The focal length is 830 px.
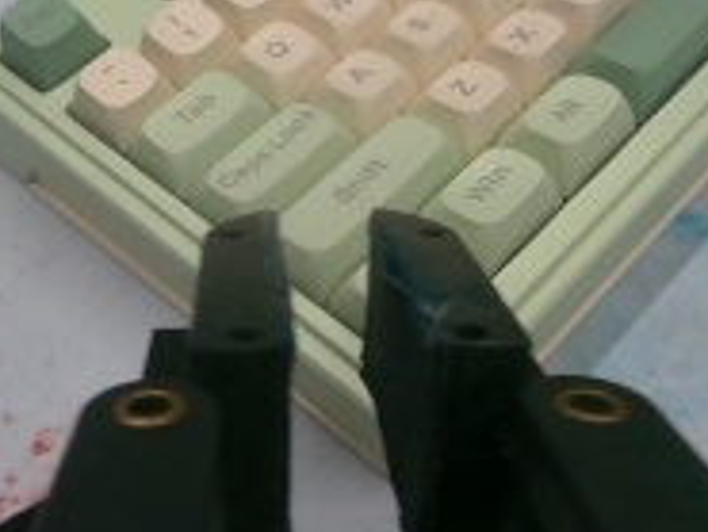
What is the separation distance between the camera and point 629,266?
0.565 ft

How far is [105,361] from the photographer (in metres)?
0.172

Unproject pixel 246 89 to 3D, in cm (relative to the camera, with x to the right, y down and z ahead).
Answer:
(-2.2, -3.5, 17.0)

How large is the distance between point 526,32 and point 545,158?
31 millimetres

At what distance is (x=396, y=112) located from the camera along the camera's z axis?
17.1 cm

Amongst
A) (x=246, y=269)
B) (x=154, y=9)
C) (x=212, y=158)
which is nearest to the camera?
(x=246, y=269)

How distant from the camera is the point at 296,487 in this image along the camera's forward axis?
0.152 meters

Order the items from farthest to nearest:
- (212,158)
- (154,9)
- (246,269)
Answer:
(154,9), (212,158), (246,269)

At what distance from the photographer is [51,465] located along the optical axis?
0.157 metres

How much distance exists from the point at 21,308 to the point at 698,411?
142 millimetres

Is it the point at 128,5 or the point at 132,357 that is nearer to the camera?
the point at 132,357

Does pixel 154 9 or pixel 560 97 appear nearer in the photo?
pixel 560 97

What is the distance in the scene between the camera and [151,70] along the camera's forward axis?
0.172 meters

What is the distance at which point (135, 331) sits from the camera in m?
0.176

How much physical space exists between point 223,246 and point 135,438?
39 mm

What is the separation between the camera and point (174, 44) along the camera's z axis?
6.95 inches

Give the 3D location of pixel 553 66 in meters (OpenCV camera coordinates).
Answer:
(0.039, -0.039, 0.172)

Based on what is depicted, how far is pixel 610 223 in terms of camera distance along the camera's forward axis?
0.157 meters

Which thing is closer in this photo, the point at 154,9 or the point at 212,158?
the point at 212,158

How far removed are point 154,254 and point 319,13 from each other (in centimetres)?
6.3

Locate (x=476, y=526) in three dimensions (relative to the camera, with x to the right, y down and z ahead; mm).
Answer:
(13, 28, 88)

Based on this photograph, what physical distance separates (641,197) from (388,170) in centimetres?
4.7

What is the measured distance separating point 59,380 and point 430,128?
9.2 cm
